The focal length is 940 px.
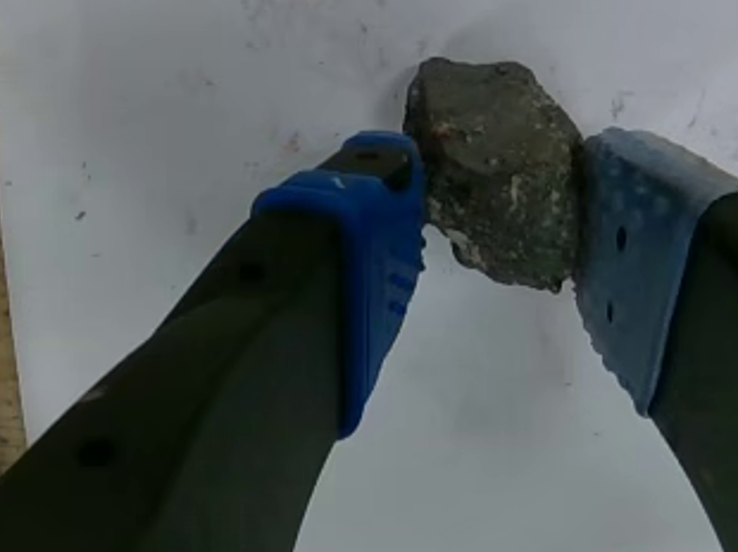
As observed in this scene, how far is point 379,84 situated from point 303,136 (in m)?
0.01

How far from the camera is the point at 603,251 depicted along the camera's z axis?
129mm

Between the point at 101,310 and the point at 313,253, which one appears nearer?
the point at 313,253

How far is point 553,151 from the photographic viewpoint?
4.88 inches

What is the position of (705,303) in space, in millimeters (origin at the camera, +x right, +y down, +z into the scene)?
(40, 3, 109)

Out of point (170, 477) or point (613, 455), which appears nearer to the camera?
point (170, 477)

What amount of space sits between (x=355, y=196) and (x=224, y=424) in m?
0.04

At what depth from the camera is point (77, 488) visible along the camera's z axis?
7.7 centimetres

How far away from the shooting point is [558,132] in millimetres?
125

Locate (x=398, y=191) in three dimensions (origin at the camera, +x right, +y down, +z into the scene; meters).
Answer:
(0.004, -0.011, 0.123)

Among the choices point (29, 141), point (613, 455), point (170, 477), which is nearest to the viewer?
point (170, 477)

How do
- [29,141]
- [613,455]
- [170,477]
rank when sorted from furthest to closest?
[613,455]
[29,141]
[170,477]

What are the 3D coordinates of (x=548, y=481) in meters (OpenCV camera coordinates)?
(0.028, 0.032, 0.150)

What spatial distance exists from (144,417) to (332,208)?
0.04m

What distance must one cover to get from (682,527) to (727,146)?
67 millimetres

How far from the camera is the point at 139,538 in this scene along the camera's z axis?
0.07m

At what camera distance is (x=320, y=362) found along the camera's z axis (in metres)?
0.11

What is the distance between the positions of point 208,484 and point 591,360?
0.230ft

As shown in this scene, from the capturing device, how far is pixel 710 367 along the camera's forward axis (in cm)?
11.0

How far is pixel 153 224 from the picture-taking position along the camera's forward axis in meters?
0.13

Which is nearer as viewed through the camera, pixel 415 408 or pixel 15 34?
pixel 15 34

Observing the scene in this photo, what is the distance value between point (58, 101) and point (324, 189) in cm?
3.8

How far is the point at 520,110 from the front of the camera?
0.406 feet
